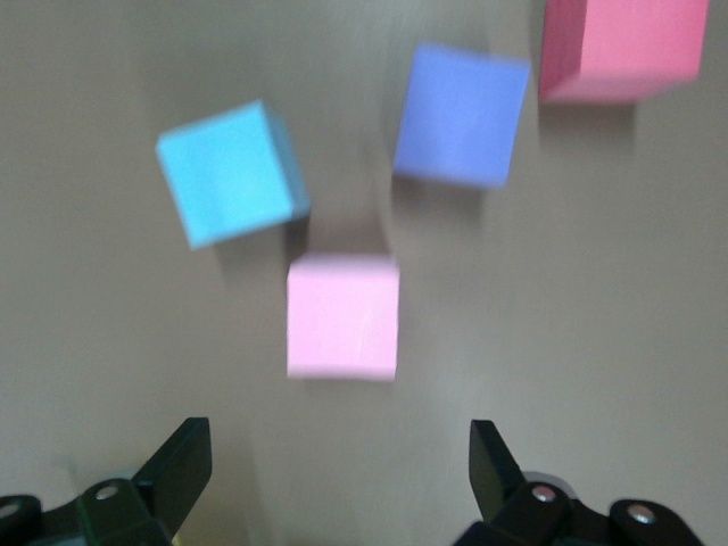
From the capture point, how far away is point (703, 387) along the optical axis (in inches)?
12.27

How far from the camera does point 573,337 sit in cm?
30.8

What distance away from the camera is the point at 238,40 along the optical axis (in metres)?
0.28

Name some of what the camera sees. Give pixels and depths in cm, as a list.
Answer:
- red cube [620,44]: 22.1 cm
- pink cube [340,316]: 25.0 cm
- light blue cube [231,171]: 23.6 cm
- purple cube [462,115]: 22.8 cm

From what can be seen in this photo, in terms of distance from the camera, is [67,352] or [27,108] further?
[67,352]

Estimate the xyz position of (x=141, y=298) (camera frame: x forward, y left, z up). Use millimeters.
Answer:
(313, 161, -15)

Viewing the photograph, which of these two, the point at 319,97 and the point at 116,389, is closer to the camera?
the point at 319,97

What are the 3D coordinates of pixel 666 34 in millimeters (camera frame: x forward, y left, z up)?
(219, -150, 122)

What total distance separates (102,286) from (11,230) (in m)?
0.07

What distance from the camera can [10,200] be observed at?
303 millimetres

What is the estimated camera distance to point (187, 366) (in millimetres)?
321

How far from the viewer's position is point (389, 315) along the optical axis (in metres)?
0.25

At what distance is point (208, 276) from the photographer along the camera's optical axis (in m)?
0.31

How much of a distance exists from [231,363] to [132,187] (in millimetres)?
140

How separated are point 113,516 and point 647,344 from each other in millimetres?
330

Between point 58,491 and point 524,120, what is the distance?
0.44 m

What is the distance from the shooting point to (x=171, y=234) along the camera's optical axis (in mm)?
304

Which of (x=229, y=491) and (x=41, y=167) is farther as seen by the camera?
(x=229, y=491)
